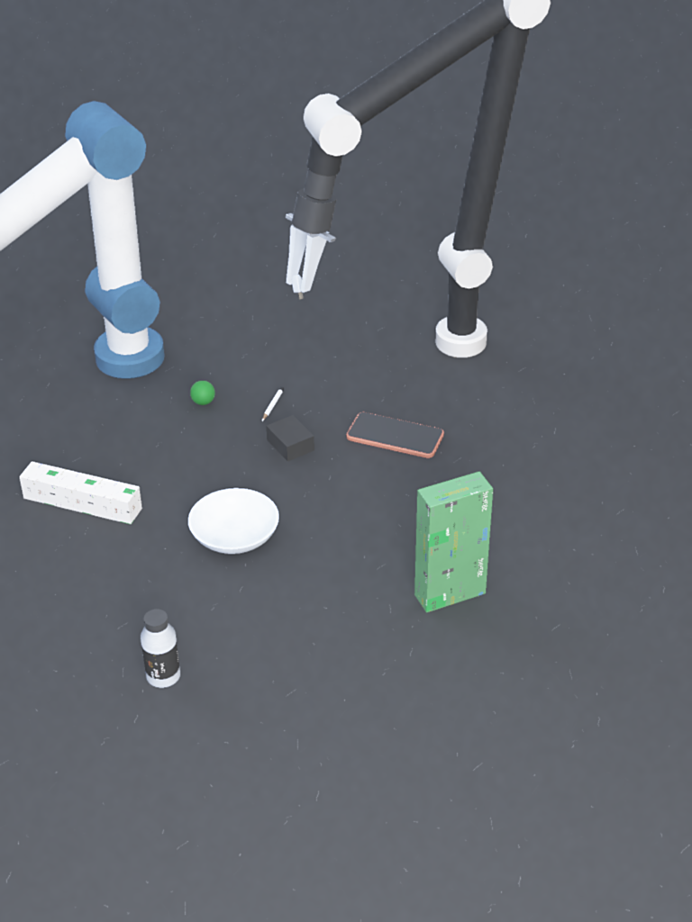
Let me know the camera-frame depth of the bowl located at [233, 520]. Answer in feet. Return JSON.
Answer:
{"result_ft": 7.1}
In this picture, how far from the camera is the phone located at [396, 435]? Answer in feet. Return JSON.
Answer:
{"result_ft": 7.6}
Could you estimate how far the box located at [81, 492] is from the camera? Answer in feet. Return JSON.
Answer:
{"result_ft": 7.1}
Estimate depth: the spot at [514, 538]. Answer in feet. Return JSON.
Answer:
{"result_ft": 7.0}
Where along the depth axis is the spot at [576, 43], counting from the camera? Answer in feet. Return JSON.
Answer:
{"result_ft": 11.3}
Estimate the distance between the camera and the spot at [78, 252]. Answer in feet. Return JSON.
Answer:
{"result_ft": 9.0}
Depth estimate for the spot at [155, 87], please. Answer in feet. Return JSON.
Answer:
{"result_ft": 10.8}
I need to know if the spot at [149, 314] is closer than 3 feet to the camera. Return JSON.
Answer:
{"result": false}
